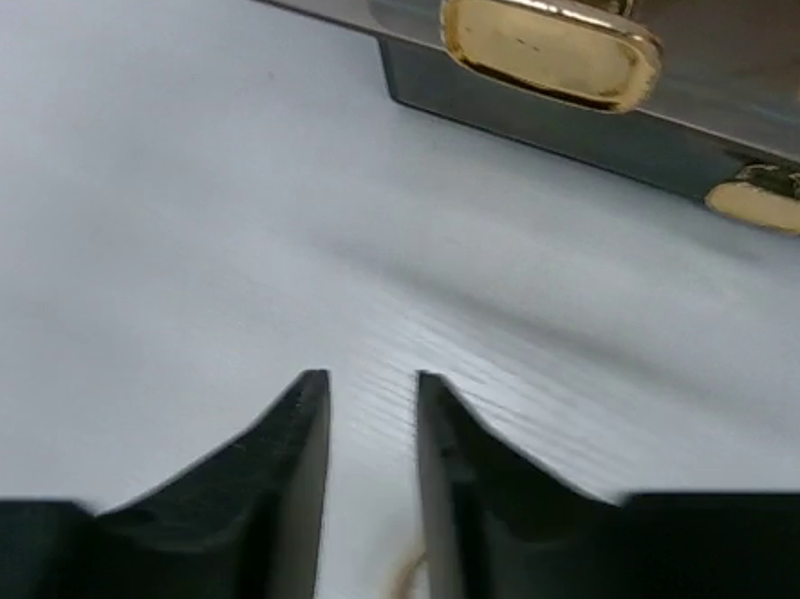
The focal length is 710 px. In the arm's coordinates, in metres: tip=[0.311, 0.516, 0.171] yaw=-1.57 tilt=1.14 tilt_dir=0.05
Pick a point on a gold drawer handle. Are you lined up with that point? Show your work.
Gold drawer handle: at (766, 195)
Where the gripper would land if lowered straight down: (417, 440)
Offset right in the picture: about 0.133 m
Offset up in the picture: about 0.082 m
Picture right, in the arm's axes = (cos(yaw), sin(yaw)) = (cos(-1.57), sin(-1.57)) = (0.001, -1.000)
Picture up, in the arm's axes = (-sin(yaw), cos(yaw)) = (1.000, 0.001)
Move = offset right * picture right + offset up * picture up = 0.133 * (0.001, -1.000) + 0.082 * (1.000, 0.001) = (0.082, -0.133) m
New position = tip + move = (0.311, 0.516) + (0.082, -0.133) = (0.393, 0.383) m
Distance to move = sqrt(0.082^2 + (-0.133)^2) = 0.156 m
Lined up (within 0.02 m)? 0.156 >= 0.02, so no
